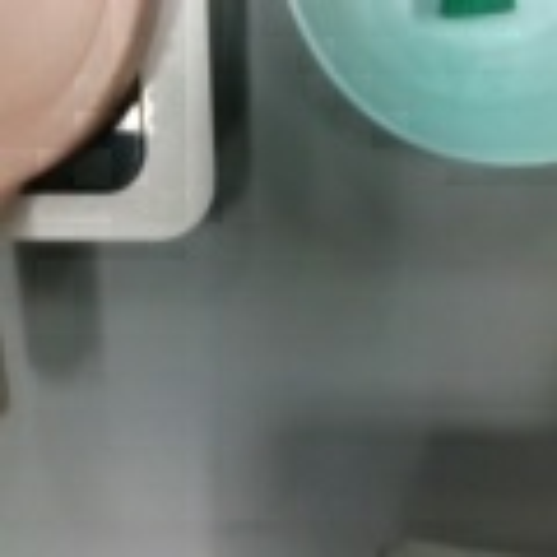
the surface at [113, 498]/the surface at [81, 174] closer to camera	the surface at [81, 174]
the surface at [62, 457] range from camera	28.0 centimeters
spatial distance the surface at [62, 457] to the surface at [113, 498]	2.7 centimeters
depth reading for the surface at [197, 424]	27.2 centimeters
